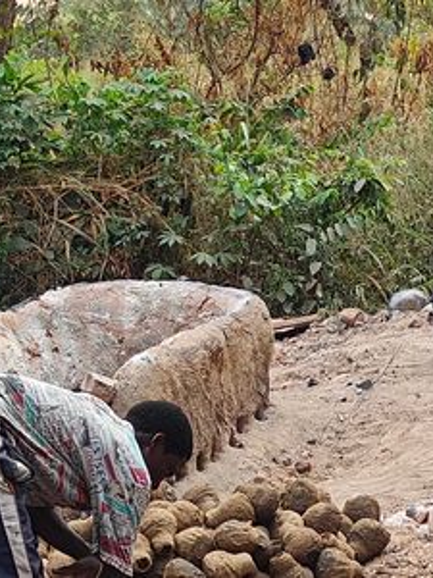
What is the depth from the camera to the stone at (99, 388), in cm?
527.7
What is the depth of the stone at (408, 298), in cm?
957.8
